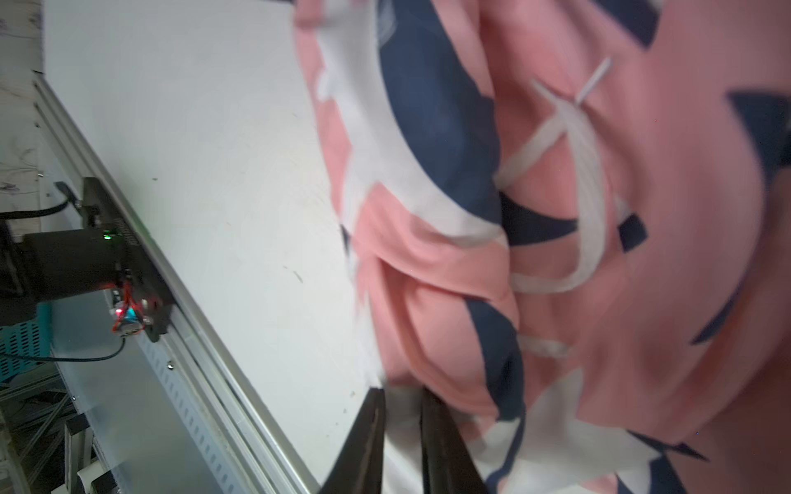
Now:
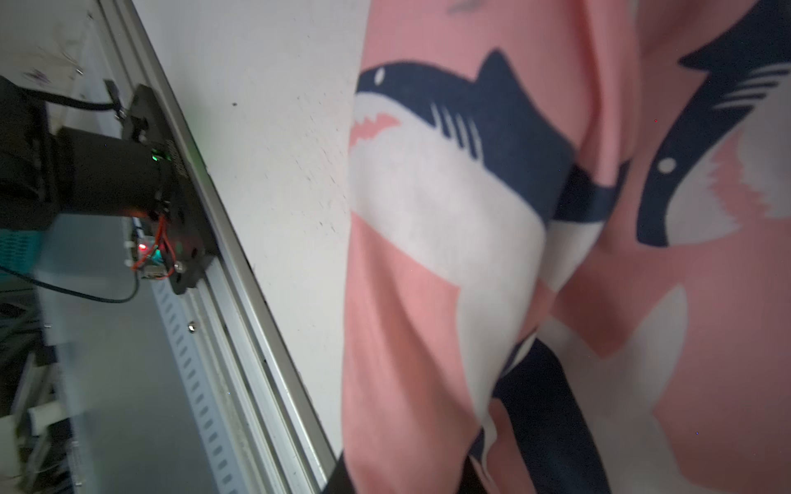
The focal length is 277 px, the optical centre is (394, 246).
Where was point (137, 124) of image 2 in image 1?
[91, 211]
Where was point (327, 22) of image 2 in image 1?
[195, 105]
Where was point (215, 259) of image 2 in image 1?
[174, 307]
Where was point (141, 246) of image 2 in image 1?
[118, 310]
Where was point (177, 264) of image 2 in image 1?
[145, 318]
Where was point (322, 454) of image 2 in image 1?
[280, 441]
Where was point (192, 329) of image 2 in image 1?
[171, 367]
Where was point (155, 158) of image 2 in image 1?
[107, 237]
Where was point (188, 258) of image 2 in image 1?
[153, 311]
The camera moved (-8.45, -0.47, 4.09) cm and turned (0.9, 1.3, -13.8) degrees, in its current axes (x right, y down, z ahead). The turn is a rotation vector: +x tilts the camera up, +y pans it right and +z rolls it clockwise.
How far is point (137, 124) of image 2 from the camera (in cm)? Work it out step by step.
In image 1: (91, 211)
Lens distortion: small, but non-square pixels can throw off triangulation
Estimated depth ≈ 25.9 cm
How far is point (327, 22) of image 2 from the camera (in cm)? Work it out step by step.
In image 1: (195, 105)
Lens distortion: small, but non-square pixels can throw off triangulation
Estimated depth ≈ 16.0 cm
